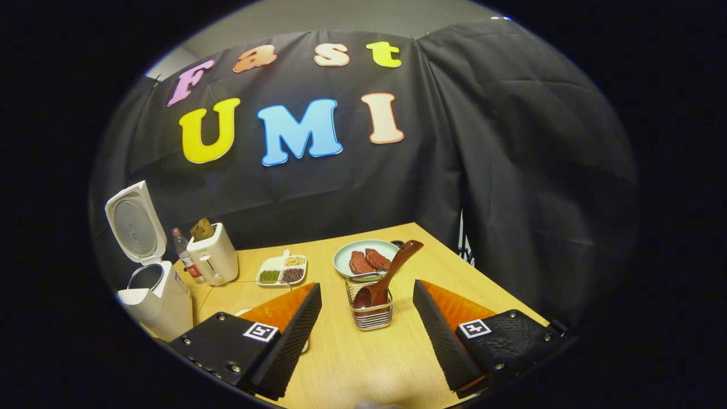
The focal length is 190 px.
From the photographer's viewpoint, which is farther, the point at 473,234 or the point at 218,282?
the point at 473,234

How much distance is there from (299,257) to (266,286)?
0.166 metres

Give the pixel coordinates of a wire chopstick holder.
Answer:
(370,310)

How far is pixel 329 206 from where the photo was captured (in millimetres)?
793

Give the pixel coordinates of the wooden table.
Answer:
(364, 365)

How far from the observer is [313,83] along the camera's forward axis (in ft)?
2.174

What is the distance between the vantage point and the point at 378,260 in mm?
501

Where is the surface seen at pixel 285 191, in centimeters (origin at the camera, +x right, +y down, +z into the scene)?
(-32.5, -6.1, 72.7)

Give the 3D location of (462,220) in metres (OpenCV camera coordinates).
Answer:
(0.548, 0.099, 0.920)

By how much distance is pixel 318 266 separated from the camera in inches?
20.64

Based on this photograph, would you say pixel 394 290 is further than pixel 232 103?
No

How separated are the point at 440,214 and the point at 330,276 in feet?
2.103

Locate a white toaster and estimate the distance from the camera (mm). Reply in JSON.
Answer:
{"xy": [213, 256], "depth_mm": 368}

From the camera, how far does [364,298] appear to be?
288 millimetres

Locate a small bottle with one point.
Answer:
(182, 250)

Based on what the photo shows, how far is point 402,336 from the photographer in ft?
0.830

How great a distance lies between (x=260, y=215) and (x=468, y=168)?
0.971m

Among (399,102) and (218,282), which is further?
(399,102)

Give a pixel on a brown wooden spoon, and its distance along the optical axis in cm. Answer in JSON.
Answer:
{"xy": [392, 270], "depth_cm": 28.6}

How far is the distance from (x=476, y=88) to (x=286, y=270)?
122.2cm

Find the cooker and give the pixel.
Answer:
(159, 302)

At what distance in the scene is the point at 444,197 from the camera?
2.792 ft

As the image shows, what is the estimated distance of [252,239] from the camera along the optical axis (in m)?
0.704
